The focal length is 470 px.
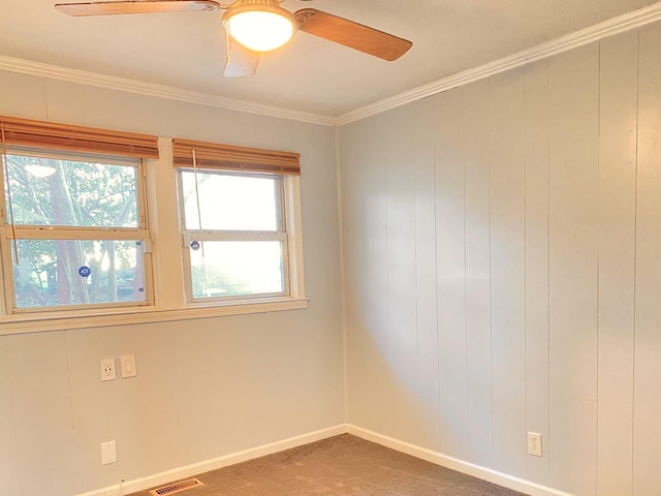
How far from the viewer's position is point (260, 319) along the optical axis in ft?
10.2

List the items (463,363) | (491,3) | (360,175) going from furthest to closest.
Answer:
(360,175) → (463,363) → (491,3)

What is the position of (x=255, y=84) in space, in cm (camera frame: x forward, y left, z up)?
(273, 44, 96)

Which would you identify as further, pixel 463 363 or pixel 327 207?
pixel 327 207

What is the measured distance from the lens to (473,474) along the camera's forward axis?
2680mm

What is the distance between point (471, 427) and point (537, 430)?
0.40 m

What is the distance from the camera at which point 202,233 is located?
2.93 meters

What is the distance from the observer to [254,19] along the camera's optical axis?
138 centimetres

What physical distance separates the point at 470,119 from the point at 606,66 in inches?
27.9

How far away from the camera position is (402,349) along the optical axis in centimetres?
309

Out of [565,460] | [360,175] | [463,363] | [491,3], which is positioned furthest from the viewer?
[360,175]

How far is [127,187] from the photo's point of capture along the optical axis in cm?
271

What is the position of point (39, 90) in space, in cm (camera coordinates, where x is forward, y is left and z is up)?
(240, 149, 81)

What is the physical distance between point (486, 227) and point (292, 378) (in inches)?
65.1

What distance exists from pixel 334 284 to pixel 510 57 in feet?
6.16

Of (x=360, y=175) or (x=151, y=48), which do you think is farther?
(x=360, y=175)

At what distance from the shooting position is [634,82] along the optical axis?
6.75 feet

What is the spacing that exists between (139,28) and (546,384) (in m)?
2.55

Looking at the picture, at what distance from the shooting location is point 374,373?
3289mm

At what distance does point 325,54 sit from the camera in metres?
2.34

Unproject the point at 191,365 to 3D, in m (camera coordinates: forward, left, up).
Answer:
(2.84, 0.84, -0.71)

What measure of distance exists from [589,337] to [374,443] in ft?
5.45

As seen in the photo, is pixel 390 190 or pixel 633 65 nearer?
pixel 633 65
